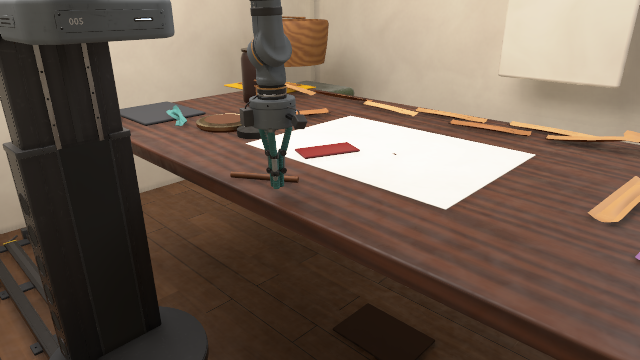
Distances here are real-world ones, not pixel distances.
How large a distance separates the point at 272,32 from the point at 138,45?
217.1cm

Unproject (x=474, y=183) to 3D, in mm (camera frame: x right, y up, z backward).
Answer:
(384, -9, -1113)

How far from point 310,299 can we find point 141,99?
5.765 ft

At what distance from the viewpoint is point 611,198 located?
3.300 ft

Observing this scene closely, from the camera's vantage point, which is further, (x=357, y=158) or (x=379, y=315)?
(x=379, y=315)

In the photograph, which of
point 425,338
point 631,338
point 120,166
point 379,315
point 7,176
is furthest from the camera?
point 7,176

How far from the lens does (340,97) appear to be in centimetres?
213.3

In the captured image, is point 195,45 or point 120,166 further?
point 195,45

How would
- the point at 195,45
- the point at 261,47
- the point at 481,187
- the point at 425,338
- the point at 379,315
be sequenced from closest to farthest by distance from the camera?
1. the point at 261,47
2. the point at 481,187
3. the point at 425,338
4. the point at 379,315
5. the point at 195,45

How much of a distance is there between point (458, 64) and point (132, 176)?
235.8cm

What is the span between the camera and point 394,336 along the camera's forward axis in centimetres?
167.4

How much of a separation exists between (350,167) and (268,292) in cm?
94.7

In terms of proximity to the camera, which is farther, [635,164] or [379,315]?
[379,315]

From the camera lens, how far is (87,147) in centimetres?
109.1

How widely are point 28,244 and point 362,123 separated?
1.905 meters

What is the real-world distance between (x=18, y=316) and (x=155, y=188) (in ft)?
4.415

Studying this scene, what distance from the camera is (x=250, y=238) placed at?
2.401 meters

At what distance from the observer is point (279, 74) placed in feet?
3.065

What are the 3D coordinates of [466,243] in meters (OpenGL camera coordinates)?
(0.276, -0.119, -0.842)

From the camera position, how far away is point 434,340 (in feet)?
5.427

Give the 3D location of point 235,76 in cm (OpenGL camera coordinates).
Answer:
(-62.2, 76.2, -329.4)

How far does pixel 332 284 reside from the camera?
200.4cm

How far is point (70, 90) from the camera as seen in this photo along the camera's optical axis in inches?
40.69
